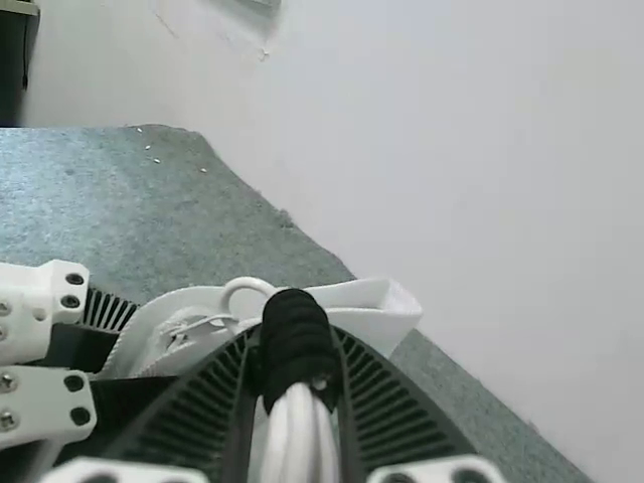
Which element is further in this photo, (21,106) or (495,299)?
(21,106)

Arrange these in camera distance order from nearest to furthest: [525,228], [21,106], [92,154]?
1. [525,228]
2. [92,154]
3. [21,106]

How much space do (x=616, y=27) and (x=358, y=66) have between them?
10.57 inches

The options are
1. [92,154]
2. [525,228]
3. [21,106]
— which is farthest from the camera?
[21,106]

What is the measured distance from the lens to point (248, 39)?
652 millimetres

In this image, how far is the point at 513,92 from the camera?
1.493 ft

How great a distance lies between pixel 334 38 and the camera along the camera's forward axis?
0.566m

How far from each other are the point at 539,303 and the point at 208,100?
0.561 m

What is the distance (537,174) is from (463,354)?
221 millimetres

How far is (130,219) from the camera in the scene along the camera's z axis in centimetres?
53.0

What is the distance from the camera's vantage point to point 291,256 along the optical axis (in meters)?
0.590

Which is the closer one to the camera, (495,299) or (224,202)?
(495,299)

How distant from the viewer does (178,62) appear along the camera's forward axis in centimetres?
75.0

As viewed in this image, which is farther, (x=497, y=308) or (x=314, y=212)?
(x=314, y=212)

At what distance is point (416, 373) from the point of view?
0.491 m

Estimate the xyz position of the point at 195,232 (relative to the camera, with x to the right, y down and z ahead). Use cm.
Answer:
(-16.7, -1.1, 55.5)

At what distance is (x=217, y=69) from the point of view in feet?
2.291

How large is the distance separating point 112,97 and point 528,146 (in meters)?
0.779

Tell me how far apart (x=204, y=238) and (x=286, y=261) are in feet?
0.339

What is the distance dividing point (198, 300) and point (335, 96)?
456 mm

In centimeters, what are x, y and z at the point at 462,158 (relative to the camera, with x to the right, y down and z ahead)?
(14.2, -9.1, 49.6)

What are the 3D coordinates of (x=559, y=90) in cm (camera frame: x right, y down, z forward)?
(21.6, -14.4, 43.1)

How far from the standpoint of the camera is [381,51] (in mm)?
532
